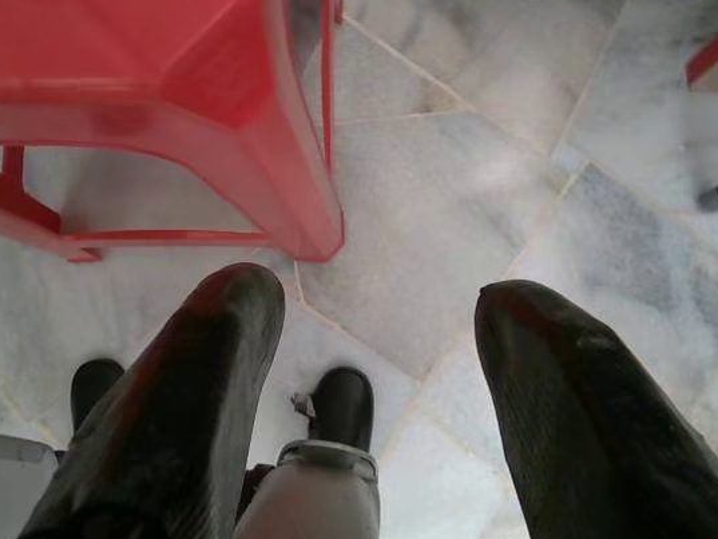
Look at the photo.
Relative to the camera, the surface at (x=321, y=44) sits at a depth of 65.4 cm.
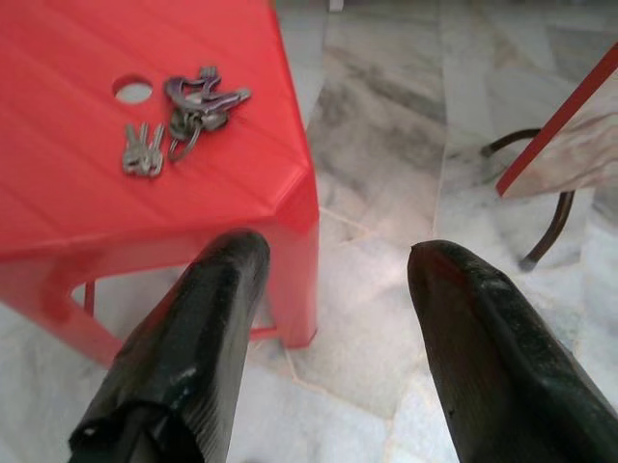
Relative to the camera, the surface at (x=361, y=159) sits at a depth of 85.1 cm.
